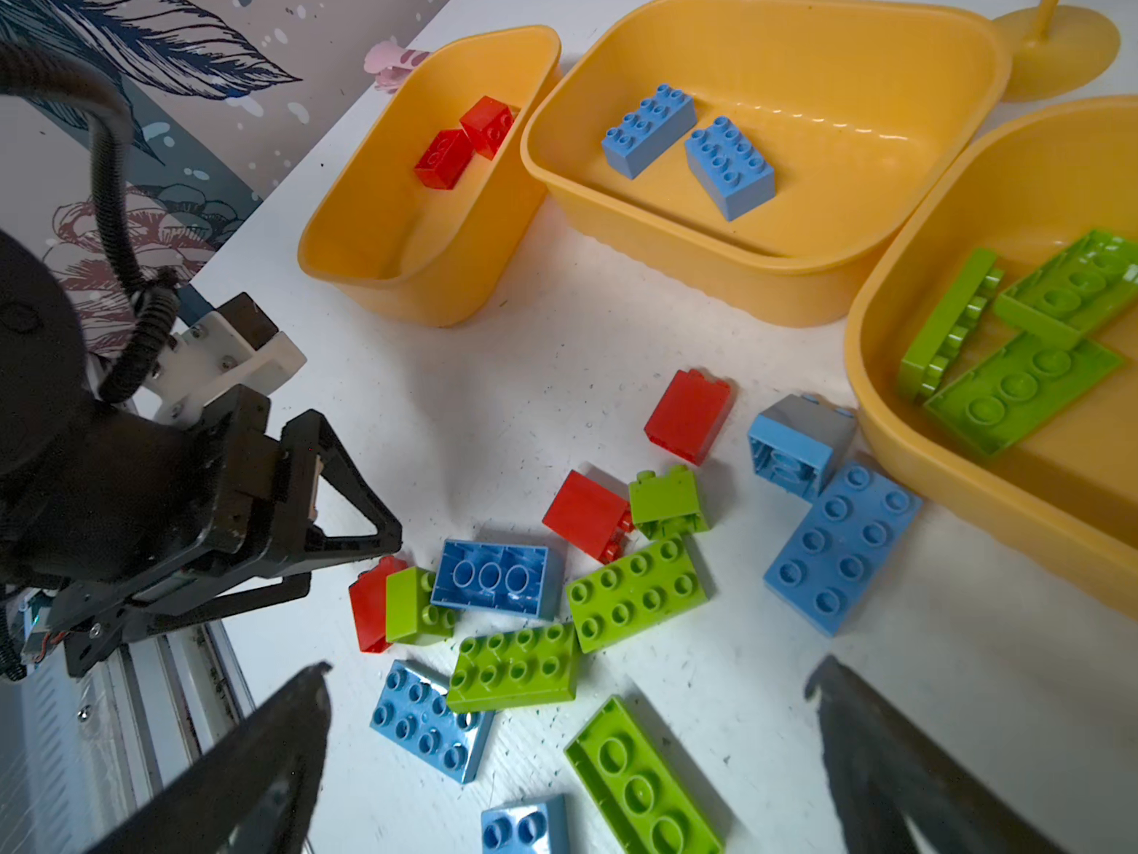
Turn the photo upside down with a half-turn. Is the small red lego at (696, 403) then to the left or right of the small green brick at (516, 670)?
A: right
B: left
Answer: B
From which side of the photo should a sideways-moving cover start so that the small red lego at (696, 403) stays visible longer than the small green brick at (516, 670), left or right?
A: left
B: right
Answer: A
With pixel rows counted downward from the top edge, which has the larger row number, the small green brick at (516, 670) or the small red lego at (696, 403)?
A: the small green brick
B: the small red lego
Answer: A
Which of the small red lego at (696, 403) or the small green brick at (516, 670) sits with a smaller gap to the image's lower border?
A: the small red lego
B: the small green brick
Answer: B
